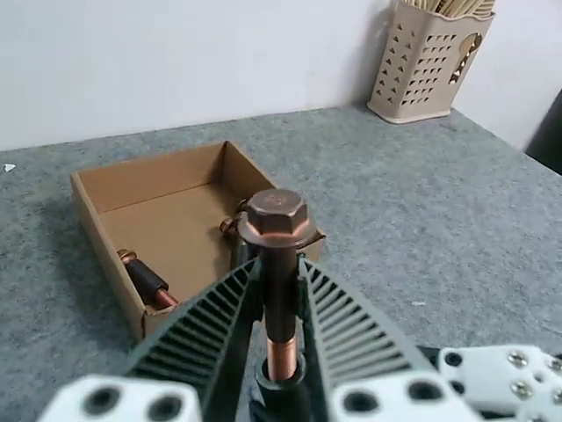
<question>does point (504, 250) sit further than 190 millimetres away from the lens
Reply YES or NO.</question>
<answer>YES</answer>
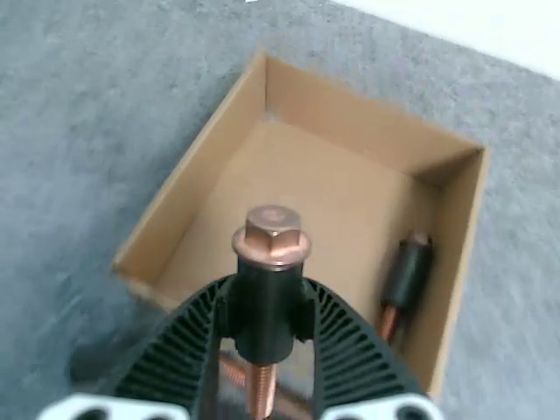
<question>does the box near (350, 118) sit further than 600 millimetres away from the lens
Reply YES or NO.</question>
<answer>NO</answer>
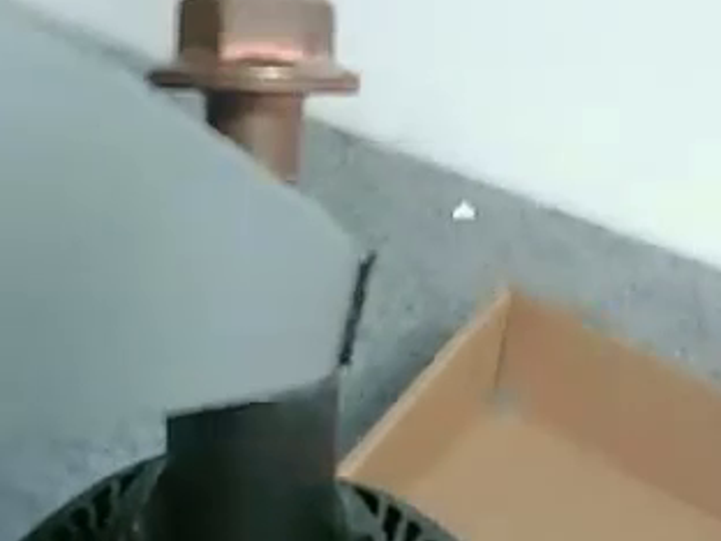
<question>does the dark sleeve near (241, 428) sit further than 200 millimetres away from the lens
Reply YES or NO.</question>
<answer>NO</answer>
